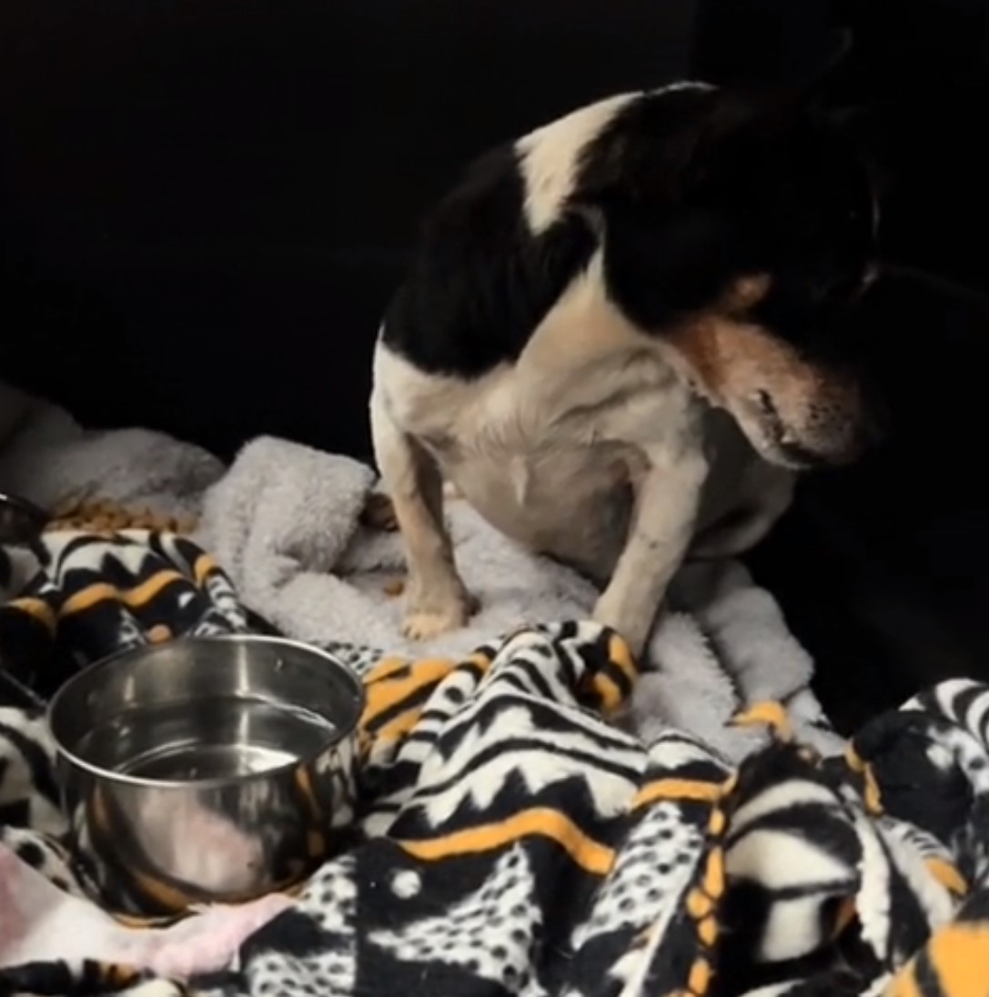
Operator: Please identify which of the dog at pixel (629, 342) and the spot at (434, 165) is nearest the camera.
Robot: the dog at pixel (629, 342)
Operator: camera to the spot at (7, 125) distance pls
Use metres. Round it.
Robot: approx. 1.9 meters
Operator: Which is more close to camera, the spot at (568, 593) or the stainless steel bowl at pixel (206, 767)?
Robot: the stainless steel bowl at pixel (206, 767)
Operator: Along the viewing direction, how far away is the spot at (438, 853) in metres? Round it.
Robot: approx. 1.4 meters
Operator: What's the straight distance from the dog at pixel (629, 342) over to the stainless steel bowl at pixel (206, 767) in metres? Round it.
Robot: approx. 0.3 meters
Operator: how far is it the spot at (434, 165) to the spot at (438, 853)
Use metres. Round it.
Robot: approx. 0.6 meters
